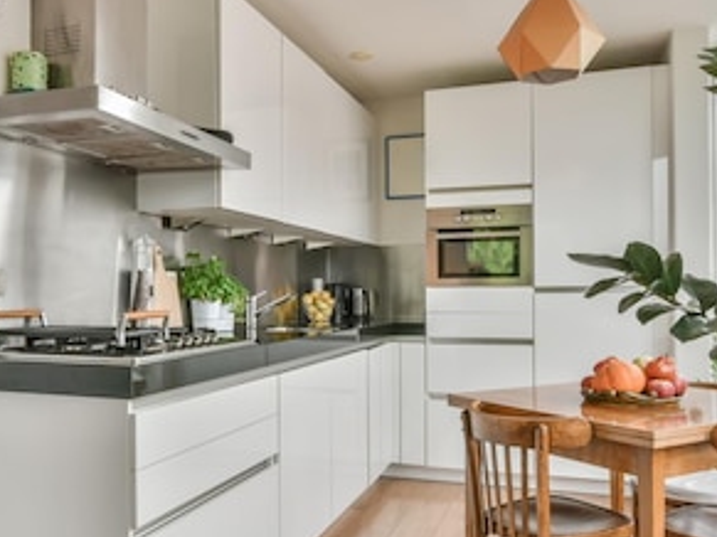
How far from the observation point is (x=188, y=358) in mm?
2001

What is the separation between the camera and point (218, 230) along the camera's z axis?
3560 mm

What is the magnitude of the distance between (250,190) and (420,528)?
1.81 meters

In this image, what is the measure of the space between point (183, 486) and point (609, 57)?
11.9 feet

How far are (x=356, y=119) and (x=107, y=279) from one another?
2.31 metres

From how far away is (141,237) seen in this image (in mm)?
2867

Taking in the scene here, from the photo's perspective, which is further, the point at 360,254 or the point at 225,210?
the point at 360,254

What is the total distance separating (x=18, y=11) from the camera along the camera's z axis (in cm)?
226

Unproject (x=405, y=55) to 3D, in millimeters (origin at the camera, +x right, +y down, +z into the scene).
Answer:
(245, -1200, 4222)

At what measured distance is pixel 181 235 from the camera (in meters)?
3.24

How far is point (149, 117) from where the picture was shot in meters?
2.13

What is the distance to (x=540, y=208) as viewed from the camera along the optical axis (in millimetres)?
4183

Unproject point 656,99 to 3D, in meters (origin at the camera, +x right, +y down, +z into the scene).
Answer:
(1.58, -0.89, 4.13)

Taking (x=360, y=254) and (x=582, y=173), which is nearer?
(x=582, y=173)

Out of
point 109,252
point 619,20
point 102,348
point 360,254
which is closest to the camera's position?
point 102,348

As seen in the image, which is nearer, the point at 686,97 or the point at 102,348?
the point at 102,348

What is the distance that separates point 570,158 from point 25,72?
296cm

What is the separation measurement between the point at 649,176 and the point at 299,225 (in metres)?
1.92

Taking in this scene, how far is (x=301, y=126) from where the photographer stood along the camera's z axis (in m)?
3.59

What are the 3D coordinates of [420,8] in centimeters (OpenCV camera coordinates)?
(27, -122, 355)

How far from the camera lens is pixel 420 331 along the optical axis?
14.6 ft

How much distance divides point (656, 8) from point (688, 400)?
2.11 metres

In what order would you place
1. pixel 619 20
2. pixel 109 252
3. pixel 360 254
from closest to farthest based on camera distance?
pixel 109 252, pixel 619 20, pixel 360 254
